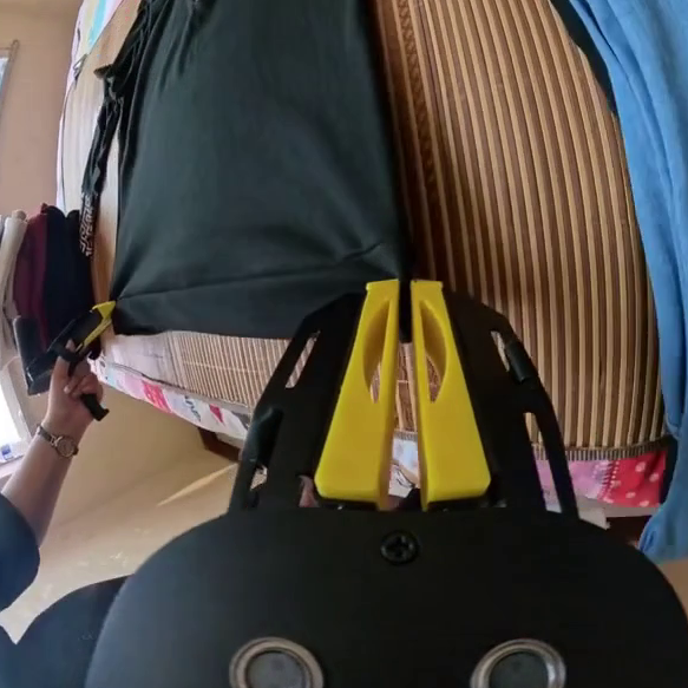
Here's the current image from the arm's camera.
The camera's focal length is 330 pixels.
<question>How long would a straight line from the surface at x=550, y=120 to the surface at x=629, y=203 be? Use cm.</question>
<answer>About 6.7 cm, straight-line.</answer>
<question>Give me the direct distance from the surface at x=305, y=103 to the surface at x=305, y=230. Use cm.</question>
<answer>They're about 10.1 cm apart.</answer>
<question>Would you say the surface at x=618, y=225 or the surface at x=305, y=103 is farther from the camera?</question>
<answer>the surface at x=305, y=103</answer>
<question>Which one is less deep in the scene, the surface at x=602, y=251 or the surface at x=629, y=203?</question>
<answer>Should be the surface at x=629, y=203.</answer>
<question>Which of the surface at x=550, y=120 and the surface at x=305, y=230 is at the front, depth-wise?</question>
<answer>the surface at x=550, y=120</answer>
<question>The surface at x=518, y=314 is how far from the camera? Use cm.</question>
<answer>Approximately 18.2 cm.</answer>
